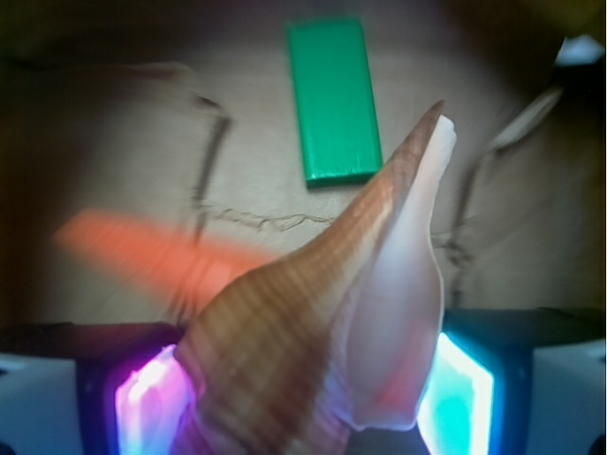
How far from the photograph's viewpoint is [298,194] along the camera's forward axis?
0.426 ft

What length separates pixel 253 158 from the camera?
0.131 meters

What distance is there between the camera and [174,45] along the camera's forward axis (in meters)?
0.129

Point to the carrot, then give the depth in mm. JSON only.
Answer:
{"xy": [153, 250], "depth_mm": 128}

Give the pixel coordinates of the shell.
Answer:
[313,332]

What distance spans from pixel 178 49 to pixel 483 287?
0.163 metres

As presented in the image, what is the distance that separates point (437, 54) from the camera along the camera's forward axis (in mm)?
128

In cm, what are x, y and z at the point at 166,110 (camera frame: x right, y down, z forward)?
(-5.1, -5.1, 12.9)

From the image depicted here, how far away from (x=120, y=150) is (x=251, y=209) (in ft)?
0.202

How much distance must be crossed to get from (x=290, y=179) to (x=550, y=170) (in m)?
0.112

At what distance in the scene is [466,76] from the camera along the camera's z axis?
0.128 metres

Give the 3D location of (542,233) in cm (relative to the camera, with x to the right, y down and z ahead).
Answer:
(10.8, 0.1, 12.6)

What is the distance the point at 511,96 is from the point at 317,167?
0.307 ft

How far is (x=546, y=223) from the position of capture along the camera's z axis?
126 millimetres

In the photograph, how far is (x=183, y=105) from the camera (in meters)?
0.129

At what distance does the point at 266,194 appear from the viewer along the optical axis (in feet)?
0.427
